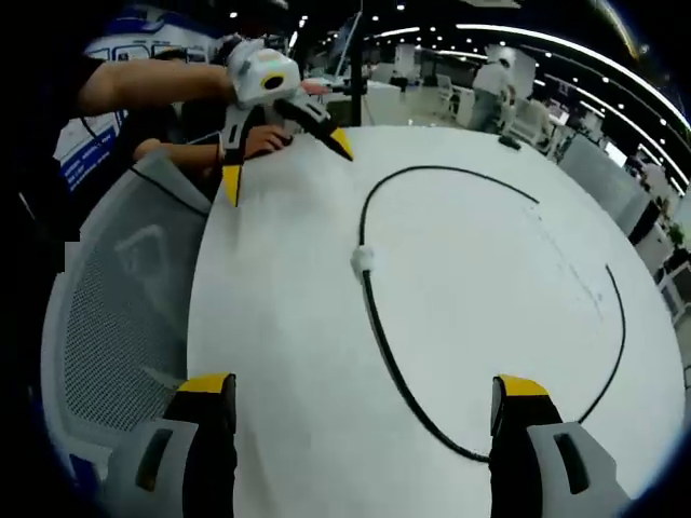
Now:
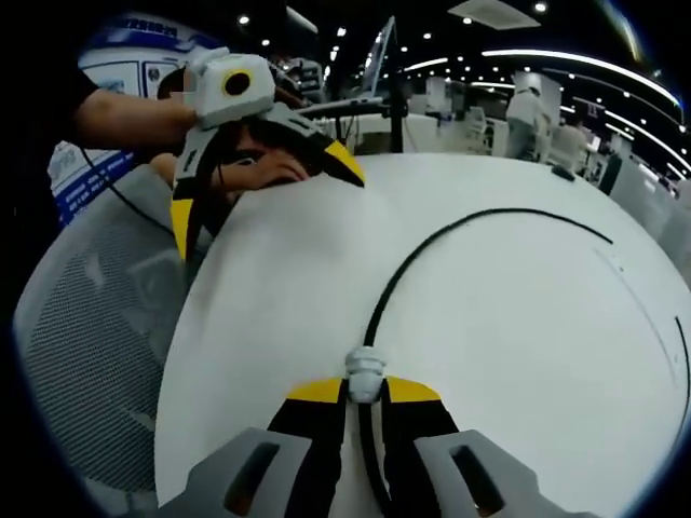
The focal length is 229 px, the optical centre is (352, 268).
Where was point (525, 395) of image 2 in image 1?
[440, 297]
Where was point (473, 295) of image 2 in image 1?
[406, 232]
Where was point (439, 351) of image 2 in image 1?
[380, 264]
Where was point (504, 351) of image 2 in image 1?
[426, 268]
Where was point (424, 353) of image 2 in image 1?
[371, 265]
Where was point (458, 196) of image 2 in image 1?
[408, 162]
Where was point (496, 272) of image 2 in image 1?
[426, 219]
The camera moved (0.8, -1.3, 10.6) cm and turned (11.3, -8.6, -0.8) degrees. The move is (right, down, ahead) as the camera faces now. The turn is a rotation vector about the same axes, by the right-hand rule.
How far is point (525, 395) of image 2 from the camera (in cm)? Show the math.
In image 1: (440, 297)
Lens distortion: too large to triangulate
Depth ≈ 11.3 cm
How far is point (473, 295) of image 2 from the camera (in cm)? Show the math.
In image 1: (406, 232)
Lens distortion: too large to triangulate
Depth ≈ 19.1 cm
